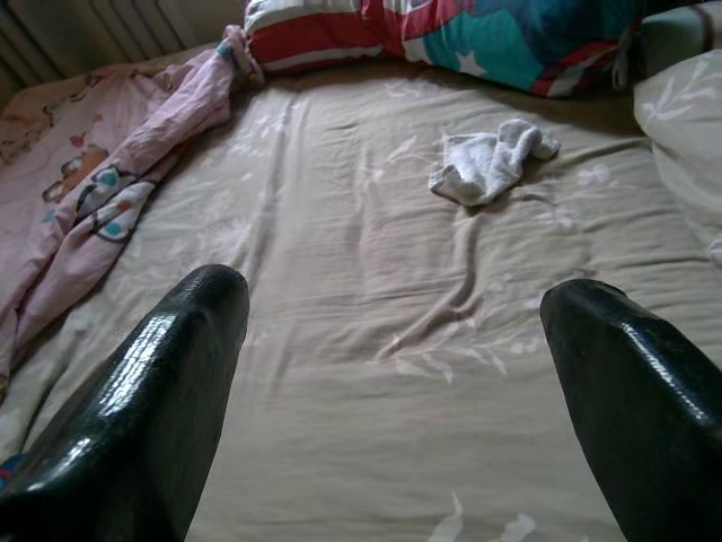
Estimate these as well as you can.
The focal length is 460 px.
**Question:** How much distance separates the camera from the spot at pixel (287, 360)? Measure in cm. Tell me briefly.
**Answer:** Roughly 55.6 cm.

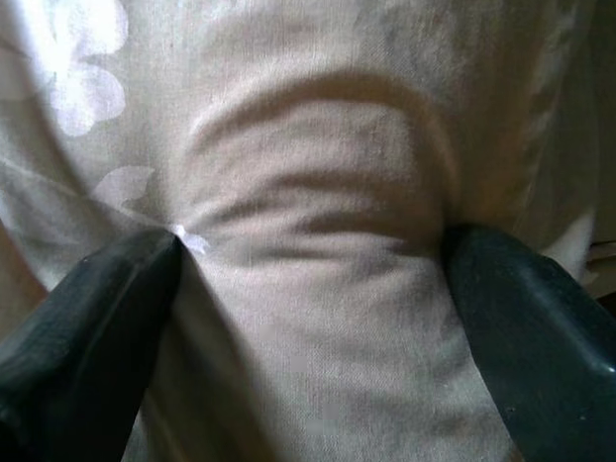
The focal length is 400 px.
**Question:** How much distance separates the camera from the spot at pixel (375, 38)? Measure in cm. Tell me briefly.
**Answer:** Roughly 7.1 cm.

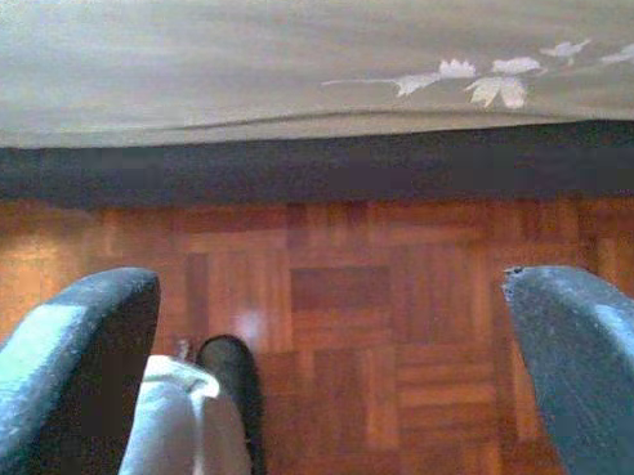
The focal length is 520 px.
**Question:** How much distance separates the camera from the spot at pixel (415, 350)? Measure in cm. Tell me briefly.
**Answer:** Roughly 67.2 cm.

